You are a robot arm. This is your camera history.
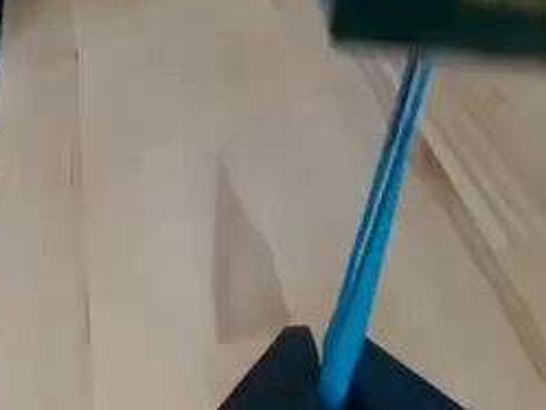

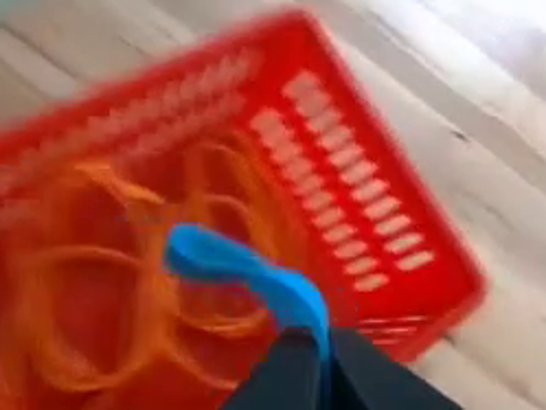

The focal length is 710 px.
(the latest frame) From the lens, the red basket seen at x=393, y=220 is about 9.4 inches away.
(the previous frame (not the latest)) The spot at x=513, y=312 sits 11.2 inches from the camera.
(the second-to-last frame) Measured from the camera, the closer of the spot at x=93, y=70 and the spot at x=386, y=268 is the spot at x=386, y=268.
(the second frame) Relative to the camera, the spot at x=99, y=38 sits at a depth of 10.6 inches.
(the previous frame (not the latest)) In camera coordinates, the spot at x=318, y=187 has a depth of 13.8 inches.
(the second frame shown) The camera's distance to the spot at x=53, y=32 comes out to 10.3 inches.
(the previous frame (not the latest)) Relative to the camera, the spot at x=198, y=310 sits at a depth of 11.8 inches.
